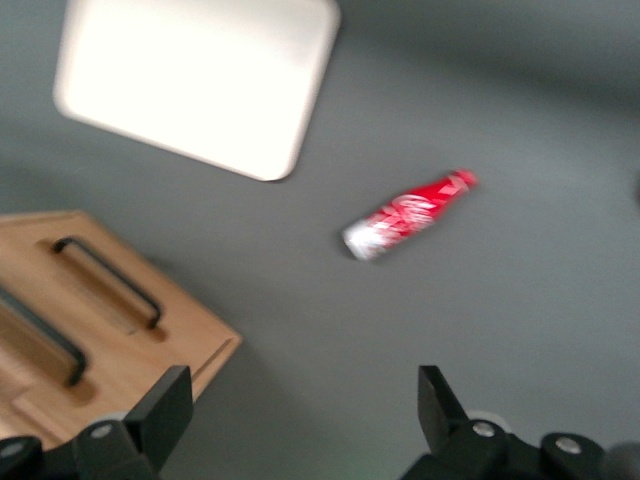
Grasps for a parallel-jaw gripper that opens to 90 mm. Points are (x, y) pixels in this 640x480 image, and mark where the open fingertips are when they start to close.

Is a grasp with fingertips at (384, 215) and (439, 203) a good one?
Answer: No

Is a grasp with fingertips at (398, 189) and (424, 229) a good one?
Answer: Yes

